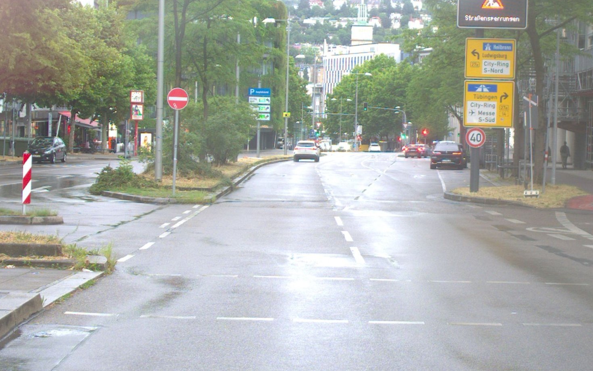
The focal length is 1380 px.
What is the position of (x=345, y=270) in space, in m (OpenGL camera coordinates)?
(0.63, -1.09, -17.84)

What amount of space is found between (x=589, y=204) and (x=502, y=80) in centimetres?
576

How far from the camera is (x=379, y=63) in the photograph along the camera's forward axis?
4221 cm

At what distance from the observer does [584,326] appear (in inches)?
498

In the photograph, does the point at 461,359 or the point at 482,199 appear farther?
the point at 482,199

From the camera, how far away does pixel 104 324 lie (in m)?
12.1

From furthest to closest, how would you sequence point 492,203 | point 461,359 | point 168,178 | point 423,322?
1. point 168,178
2. point 492,203
3. point 423,322
4. point 461,359

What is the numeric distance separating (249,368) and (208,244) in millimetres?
12286

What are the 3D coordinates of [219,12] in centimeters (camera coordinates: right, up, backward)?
(-319, 714, -5733)

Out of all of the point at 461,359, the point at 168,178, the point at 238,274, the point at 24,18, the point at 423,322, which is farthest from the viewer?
the point at 24,18

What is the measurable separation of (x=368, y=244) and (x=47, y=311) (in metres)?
10.8

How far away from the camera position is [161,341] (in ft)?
36.6

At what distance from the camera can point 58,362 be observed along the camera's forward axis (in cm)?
1007

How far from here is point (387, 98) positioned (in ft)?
138

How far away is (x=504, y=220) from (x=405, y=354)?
20569 mm

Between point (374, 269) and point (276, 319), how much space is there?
566 centimetres

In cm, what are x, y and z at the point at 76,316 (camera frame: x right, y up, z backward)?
(-198, -117, -1248)

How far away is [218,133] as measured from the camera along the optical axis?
55104mm

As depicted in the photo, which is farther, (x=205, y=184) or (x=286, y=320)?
(x=205, y=184)

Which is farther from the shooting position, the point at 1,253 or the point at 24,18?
the point at 24,18

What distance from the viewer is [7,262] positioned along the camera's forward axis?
16.7 meters

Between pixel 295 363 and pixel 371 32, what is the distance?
32.4 m

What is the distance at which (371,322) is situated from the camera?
41.4ft
